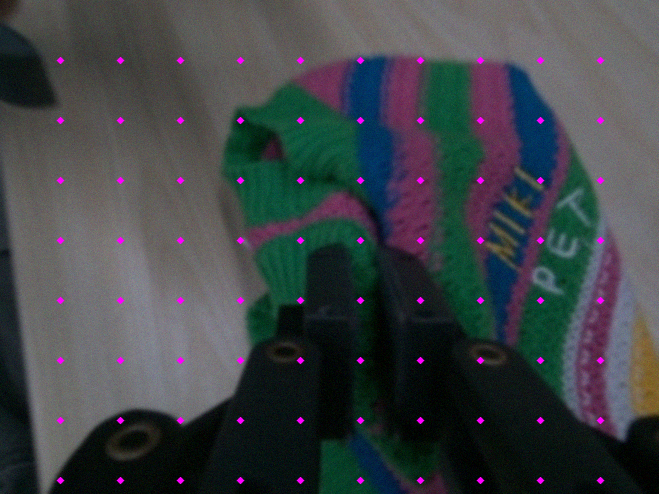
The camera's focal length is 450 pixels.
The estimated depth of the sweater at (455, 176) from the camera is 0.12 m.
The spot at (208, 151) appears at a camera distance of 0.20 m.
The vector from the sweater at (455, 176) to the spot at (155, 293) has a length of 0.13 m.
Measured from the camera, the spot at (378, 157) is 0.12 m away.
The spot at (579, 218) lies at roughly 0.13 m from the camera.
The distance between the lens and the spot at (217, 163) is 0.20 m.
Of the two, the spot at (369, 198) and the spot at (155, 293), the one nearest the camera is the spot at (369, 198).
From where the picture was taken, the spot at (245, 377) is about 0.06 m away.
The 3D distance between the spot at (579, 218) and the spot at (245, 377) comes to 0.11 m.
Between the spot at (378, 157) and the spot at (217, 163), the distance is 0.10 m.
